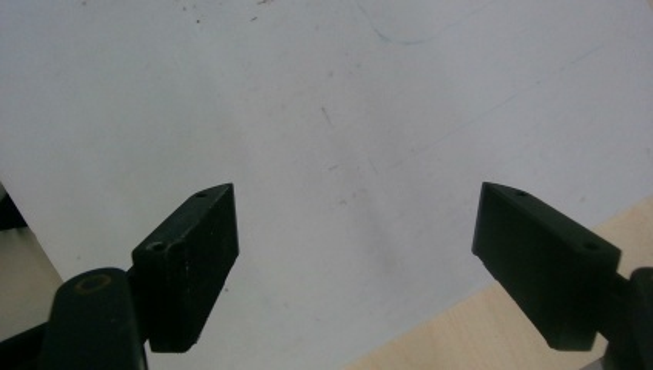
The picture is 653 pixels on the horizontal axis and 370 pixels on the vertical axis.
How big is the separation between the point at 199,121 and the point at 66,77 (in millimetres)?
101

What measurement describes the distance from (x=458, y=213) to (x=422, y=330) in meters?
0.101

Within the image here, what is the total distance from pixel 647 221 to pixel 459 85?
0.192 meters

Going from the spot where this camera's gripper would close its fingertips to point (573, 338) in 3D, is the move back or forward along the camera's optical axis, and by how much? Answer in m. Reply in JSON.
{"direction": "back", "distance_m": 0.043}

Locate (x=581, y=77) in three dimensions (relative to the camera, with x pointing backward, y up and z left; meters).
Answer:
(-0.258, 0.083, -0.199)

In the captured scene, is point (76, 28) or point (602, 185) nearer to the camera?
point (76, 28)

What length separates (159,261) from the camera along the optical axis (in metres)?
0.065

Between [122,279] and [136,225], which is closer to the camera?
[122,279]

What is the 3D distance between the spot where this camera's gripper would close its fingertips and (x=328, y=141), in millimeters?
147

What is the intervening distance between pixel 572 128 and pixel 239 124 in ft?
0.845

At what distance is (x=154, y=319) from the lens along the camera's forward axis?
7.0cm

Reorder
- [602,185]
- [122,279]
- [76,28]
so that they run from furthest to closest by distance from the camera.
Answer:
[602,185], [76,28], [122,279]

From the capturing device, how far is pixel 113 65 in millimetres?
245

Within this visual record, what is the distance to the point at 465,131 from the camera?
0.257m

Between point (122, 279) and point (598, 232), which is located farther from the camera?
point (598, 232)

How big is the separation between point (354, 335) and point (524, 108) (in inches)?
8.66

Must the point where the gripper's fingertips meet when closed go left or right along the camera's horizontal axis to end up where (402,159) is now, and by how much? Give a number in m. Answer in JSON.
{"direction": "right", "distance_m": 0.050}

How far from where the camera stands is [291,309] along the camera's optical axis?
259 millimetres

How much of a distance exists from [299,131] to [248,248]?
97mm

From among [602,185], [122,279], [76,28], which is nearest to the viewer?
[122,279]

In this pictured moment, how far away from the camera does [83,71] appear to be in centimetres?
24.5

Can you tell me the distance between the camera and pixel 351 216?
10.12 inches

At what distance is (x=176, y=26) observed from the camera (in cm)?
24.5

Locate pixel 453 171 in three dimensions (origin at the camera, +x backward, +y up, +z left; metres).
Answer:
(-0.258, 0.010, -0.099)

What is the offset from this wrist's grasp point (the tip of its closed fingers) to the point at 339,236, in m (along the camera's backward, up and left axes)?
(-0.145, -0.033, -0.002)

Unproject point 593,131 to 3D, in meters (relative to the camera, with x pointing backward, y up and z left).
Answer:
(-0.261, 0.041, -0.210)

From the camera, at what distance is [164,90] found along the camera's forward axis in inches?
9.73
